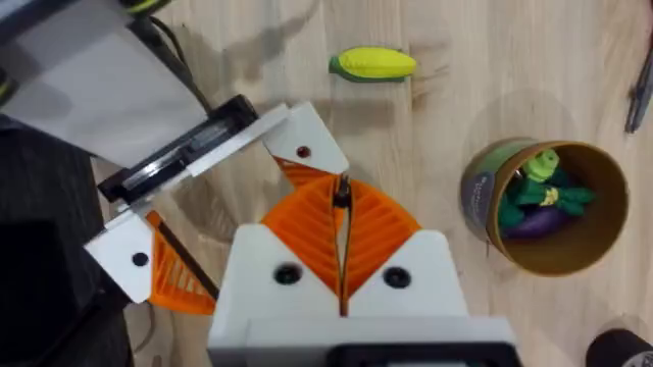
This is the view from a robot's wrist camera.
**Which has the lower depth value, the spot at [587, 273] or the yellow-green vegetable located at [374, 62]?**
The yellow-green vegetable located at [374, 62].

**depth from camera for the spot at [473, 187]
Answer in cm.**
40.5 centimeters.

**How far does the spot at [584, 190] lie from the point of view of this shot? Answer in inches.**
15.5 inches.

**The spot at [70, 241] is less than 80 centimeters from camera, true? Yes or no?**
No.

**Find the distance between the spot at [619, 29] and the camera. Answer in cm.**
43.3 centimeters.

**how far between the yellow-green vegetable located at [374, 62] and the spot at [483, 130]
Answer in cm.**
15.7 centimeters.

